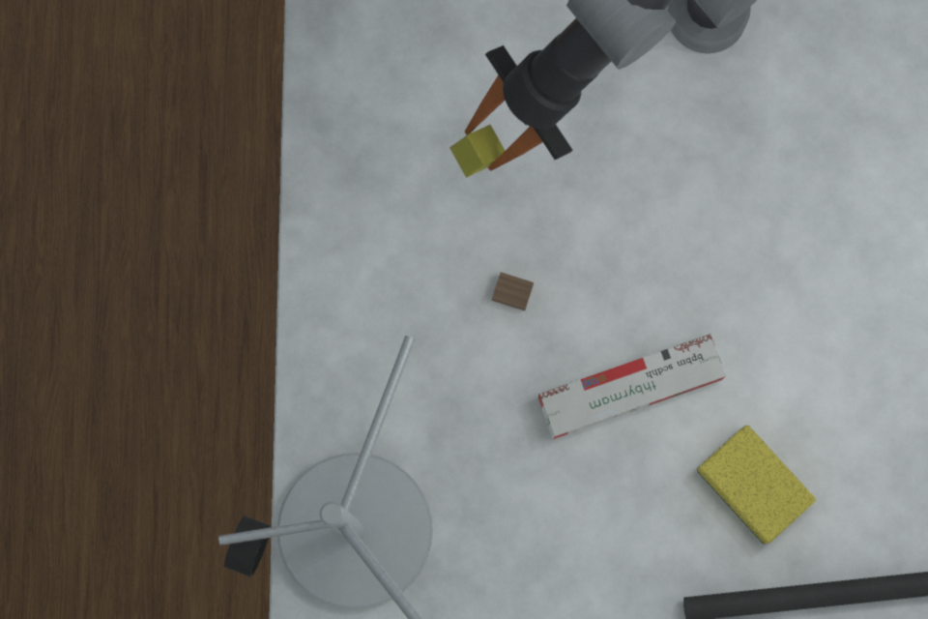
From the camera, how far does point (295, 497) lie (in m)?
2.00

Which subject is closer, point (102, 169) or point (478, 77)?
point (478, 77)

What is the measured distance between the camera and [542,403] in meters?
1.99

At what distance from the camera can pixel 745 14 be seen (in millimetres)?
2054

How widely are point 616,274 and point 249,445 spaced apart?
3.358 feet

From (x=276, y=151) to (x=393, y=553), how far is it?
44.68 inches

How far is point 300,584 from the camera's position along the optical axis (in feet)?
6.51

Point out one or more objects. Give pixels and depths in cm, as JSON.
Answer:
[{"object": "block", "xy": [478, 150], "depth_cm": 186.5}, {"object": "sponge", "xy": [756, 485], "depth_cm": 197.9}]

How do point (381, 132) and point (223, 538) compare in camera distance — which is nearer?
point (223, 538)

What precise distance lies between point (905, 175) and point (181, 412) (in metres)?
1.28

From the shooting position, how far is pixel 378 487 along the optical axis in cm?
199.9

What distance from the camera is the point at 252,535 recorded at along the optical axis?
5.889ft

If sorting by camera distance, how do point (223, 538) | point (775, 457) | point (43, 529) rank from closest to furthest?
point (223, 538) < point (775, 457) < point (43, 529)

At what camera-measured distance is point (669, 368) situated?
6.547ft

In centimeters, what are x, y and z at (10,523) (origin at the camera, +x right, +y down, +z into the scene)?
(-67.7, 32.0, 290.1)

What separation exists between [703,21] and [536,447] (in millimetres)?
478

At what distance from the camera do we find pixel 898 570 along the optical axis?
6.552ft

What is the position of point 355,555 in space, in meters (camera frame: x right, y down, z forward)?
(-0.111, 0.252, 1.988)
